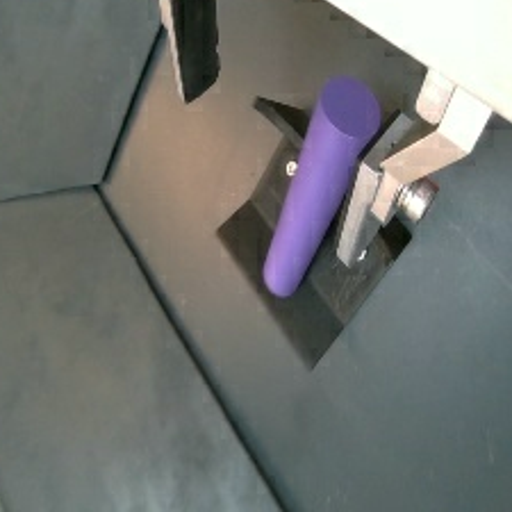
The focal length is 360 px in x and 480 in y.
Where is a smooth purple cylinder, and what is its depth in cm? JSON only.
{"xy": [347, 114], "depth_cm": 17.6}
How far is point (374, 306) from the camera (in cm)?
28.7
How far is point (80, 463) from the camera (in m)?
0.349
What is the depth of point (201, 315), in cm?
38.4
